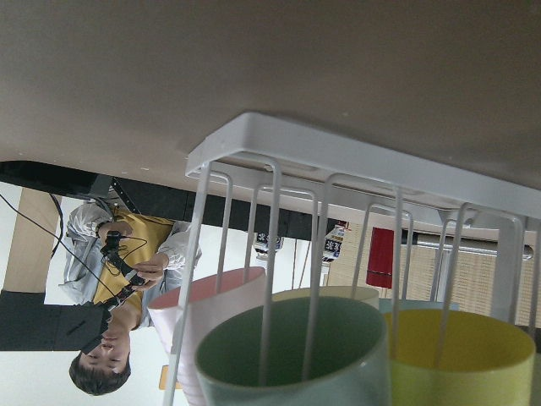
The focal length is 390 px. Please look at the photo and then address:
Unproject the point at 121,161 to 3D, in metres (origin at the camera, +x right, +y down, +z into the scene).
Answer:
(-0.137, -0.040, 0.360)

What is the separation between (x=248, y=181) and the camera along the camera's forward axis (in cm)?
27.4

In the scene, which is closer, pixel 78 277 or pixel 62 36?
pixel 62 36

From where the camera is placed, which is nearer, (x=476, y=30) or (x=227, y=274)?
(x=476, y=30)

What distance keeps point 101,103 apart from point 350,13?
0.416 ft

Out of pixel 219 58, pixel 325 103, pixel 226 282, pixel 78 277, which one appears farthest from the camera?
pixel 78 277

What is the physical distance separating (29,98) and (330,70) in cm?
14.5

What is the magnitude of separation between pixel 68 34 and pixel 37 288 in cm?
109.8

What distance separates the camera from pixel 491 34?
0.069 m

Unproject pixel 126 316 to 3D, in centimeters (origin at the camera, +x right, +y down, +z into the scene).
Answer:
(-56.6, 43.7, 154.0)

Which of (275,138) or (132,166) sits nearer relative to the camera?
(275,138)

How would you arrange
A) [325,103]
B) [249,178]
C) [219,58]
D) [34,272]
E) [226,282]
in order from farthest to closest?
[34,272]
[249,178]
[226,282]
[325,103]
[219,58]

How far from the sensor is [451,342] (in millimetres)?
202

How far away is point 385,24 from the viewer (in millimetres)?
72

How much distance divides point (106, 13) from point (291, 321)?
0.485 ft

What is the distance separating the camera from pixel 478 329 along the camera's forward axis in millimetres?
197

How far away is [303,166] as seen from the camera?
23.6 cm

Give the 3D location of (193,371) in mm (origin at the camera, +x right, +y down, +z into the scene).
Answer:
(-43, 92, 218)

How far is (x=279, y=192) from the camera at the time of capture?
0.171 m

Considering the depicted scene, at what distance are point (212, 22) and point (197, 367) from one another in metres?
0.113

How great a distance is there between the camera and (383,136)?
14.5 cm

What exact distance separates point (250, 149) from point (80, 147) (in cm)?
22.1

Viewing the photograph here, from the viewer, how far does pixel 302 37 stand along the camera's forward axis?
0.269 ft
